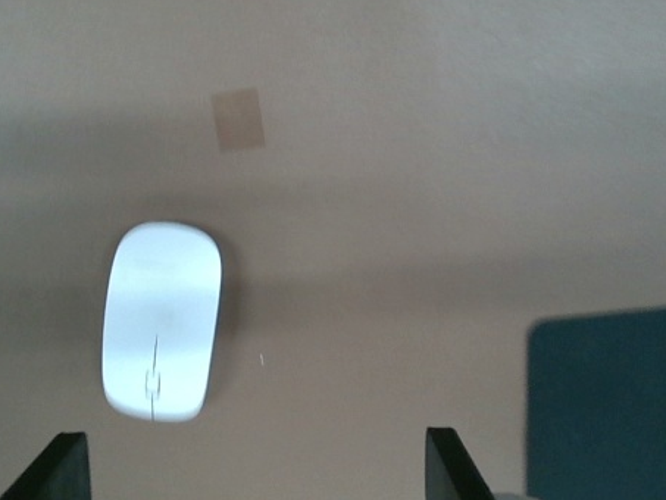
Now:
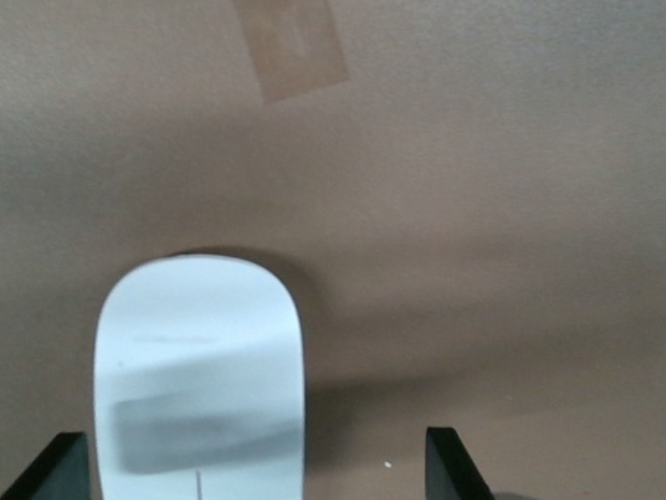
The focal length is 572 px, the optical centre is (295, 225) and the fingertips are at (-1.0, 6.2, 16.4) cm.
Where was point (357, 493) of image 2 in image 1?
[243, 377]
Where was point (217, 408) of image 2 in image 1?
[171, 308]
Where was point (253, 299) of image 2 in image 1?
[200, 255]
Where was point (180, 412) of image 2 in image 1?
[152, 306]
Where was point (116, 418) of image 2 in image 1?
[120, 303]
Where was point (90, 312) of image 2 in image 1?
[109, 245]
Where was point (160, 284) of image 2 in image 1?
[152, 237]
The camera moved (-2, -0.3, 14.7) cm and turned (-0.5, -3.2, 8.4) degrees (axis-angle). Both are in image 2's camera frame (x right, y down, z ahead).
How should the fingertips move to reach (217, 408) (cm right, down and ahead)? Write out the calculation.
Same point in image 1: (171, 308)
Lens distortion: small
With the camera's turn undone = (171, 308) rotated by (0.5, 3.2, -8.4) degrees = (217, 317)
Parallax in y = 317 - 408 = -91 px
Pixels from centre = 317 - 225 = 92 px
Depth = (focal length * move down - pixels from centre * move ahead) / parallax = (572 * (-0.3) - 92 * 14.7) / (-91) = (-171.6 - 1352.4) / (-91) = -1524 / (-91) = 16.7 cm
Right of the camera = (x - centre x) * depth / focal length = (217 - 295) * 16.7 / 572 = -2.3 cm
Down from the camera = (y - centre y) * depth / focal length = (408 - 225) * 16.7 / 572 = 5.3 cm
Offset = (right, down, depth) - fingertips = (-2.3, 5.3, 16.7) - (-1.0, 6.2, 16.4) = (-1.3, -0.9, 0.3) cm
Is that point where the fingertips would close? yes
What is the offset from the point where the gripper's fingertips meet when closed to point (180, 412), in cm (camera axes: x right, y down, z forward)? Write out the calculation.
Same point in image 1: (152, 306)
Lens distortion: small
With the camera's turn undone = (152, 306) rotated by (0.5, 3.2, -8.4) degrees = (198, 317)
Parallax in y = 317 - 412 = -95 px
Pixels from centre = 317 - 225 = 92 px
Depth = (focal length * move down - pixels from centre * move ahead) / parallax = (572 * (-0.3) - 92 * 14.7) / (-95) = (-171.6 - 1352.4) / (-95) = -1524 / (-95) = 16.0 cm
Right of the camera = (x - centre x) * depth / focal length = (180 - 295) * 16.0 / 572 = -3.2 cm
Down from the camera = (y - centre y) * depth / focal length = (412 - 225) * 16.0 / 572 = 5.2 cm
Offset = (right, down, depth) - fingertips = (-3.2, 5.2, 16.0) - (-1.0, 6.2, 16.4) = (-2.2, -1.0, -0.4) cm
Is that point where the fingertips would close? maybe
